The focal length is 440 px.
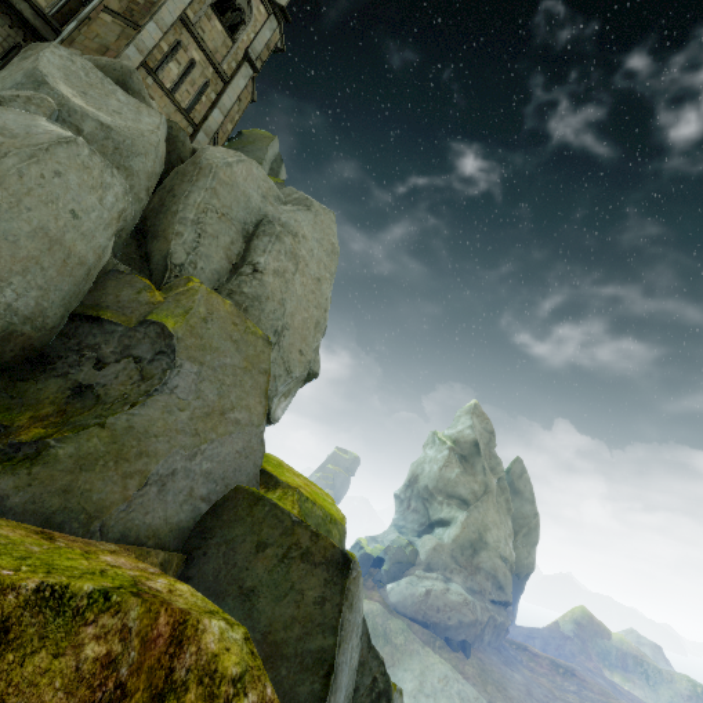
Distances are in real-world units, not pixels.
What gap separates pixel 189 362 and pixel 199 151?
961cm

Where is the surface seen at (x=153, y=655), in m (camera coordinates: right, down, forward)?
(-2.23, 3.45, 5.47)

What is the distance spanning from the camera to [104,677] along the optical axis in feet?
16.9

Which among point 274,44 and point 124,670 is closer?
point 124,670

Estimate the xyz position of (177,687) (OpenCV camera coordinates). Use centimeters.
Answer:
(-193, 375, 539)

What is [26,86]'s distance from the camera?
12418mm

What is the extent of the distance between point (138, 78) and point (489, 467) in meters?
59.2

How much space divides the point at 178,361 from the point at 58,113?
7.90 m

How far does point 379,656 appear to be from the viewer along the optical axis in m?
10.9

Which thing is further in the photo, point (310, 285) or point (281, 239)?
point (310, 285)

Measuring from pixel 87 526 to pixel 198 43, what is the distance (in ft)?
72.2

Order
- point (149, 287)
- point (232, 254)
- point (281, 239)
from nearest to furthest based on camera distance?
point (149, 287) < point (232, 254) < point (281, 239)

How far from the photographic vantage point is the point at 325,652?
346 inches

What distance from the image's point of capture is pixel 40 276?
10194 millimetres

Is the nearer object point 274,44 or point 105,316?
point 105,316

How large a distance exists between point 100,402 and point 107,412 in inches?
17.5

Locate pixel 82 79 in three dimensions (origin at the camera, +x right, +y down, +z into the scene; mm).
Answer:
(-8452, -8629, 14139)

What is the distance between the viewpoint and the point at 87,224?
35.9 feet

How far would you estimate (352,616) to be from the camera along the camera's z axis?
953cm

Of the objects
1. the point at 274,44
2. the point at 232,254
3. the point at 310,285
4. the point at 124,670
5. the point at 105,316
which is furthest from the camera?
the point at 274,44

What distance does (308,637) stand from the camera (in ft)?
29.3

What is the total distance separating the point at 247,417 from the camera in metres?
11.9

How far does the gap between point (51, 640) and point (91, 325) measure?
792cm
